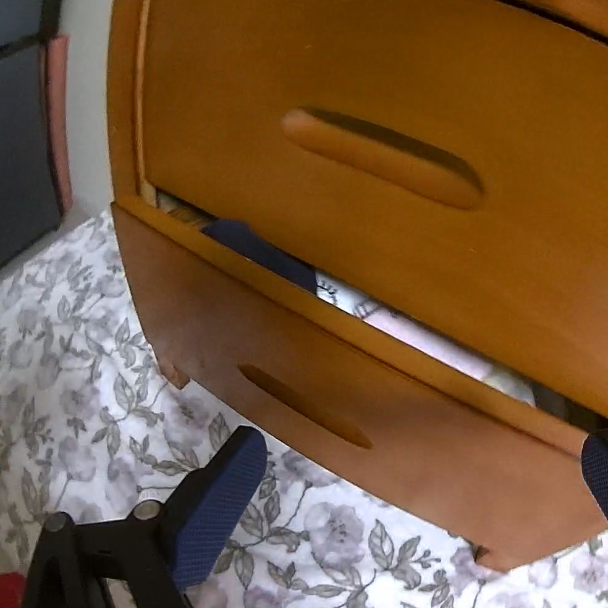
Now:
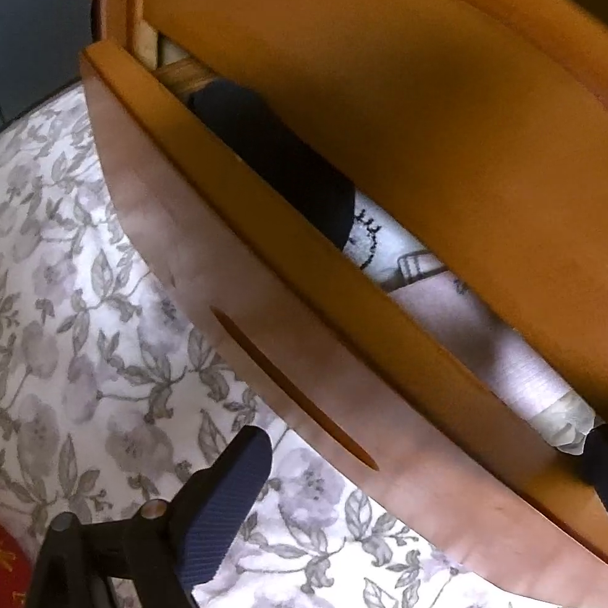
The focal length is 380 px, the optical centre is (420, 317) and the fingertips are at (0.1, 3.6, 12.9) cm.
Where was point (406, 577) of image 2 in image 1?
[439, 595]
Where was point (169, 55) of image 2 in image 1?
[164, 205]
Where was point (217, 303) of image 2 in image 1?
[246, 360]
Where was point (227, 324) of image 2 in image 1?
[253, 375]
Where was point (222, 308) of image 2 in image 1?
[251, 362]
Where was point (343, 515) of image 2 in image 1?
[369, 551]
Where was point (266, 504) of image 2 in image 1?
[300, 553]
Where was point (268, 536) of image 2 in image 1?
[307, 580]
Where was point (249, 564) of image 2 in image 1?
out of view
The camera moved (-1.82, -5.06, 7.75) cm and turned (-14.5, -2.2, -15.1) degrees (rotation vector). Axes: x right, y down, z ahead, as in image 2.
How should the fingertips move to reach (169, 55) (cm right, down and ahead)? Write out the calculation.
In image 1: (164, 205)
Lens distortion: too large to triangulate
Depth by eye ≈ 13.8 cm
Right of the camera ≈ -13.9 cm
Down from the camera ≈ -14.6 cm
Offset = (right, down, depth) − fingertips = (-13.9, -14.6, 13.8) − (0.1, 3.6, 12.9) = (-14.0, -18.2, 0.9) cm
Between the fingers? no
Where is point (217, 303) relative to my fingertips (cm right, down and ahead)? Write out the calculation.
In image 1: (246, 360)
Lens distortion: large, but it has little effect on this depth
With the camera's turn undone = (246, 360) rotated by (14.5, 2.2, 15.1) degrees = (268, 219)
Disparity in y = 219 − 303 = -84 px
Pixels from centre = 219 − 317 = -98 px
Depth = (focal length × move down − pixels from centre × move ahead) / disparity = (380 × (-5.06) − (-98) × 7.75) / (-84) = (-1922.8 − (-759.5)) / (-84) = -1163.3 / (-84) = 13.8 cm
Right of the camera ≈ -8.2 cm
Down from the camera ≈ -0.6 cm
Offset = (right, down, depth) − fingertips = (-8.2, -0.6, 13.8) − (0.1, 3.6, 12.9) = (-8.3, -4.2, 0.9) cm
Between the fingers? no
